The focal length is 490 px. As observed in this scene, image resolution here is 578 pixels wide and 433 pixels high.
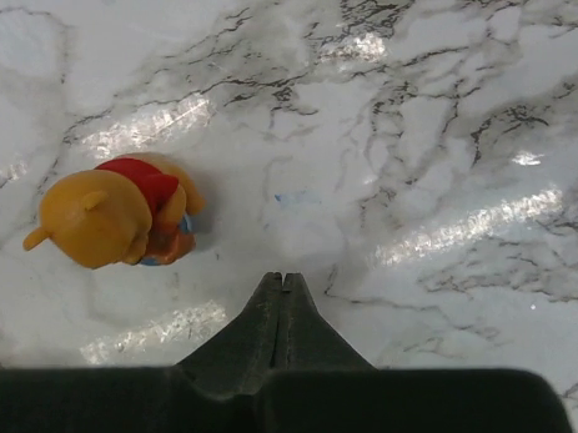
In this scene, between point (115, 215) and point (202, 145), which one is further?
point (202, 145)

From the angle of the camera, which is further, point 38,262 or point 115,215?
point 38,262

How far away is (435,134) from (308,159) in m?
0.04

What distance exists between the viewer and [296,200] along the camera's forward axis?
16.1cm

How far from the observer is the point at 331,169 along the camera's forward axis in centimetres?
15.9

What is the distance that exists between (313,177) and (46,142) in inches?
3.45

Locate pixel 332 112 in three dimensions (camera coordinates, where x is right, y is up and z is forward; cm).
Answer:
(1.4, 3.3, 15.6)

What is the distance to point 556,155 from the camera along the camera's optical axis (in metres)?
0.15

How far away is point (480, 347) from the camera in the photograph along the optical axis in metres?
0.17

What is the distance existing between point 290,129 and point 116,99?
0.184 feet

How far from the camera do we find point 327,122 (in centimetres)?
15.6

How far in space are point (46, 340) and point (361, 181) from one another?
4.80 inches

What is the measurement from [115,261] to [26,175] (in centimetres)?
6.4

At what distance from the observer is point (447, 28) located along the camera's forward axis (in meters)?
0.15

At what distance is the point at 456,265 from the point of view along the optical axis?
0.16m

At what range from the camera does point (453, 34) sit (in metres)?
0.15

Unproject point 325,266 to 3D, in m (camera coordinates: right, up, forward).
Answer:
(0.012, -0.017, 0.164)

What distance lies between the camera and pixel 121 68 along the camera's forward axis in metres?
0.16

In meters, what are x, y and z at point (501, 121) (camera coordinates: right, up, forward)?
(0.068, 0.030, 0.154)

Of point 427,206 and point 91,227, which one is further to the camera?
point 427,206
